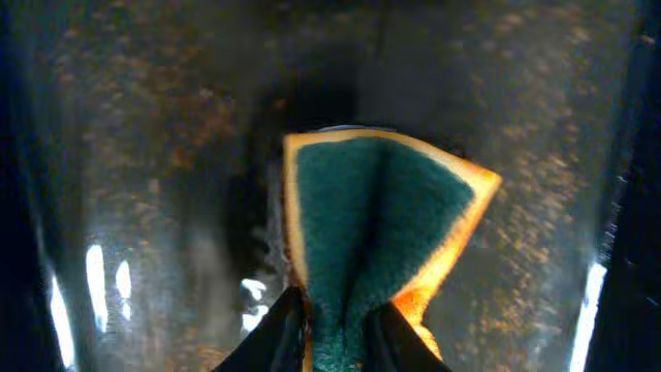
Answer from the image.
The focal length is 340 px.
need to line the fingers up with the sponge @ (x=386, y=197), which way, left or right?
right
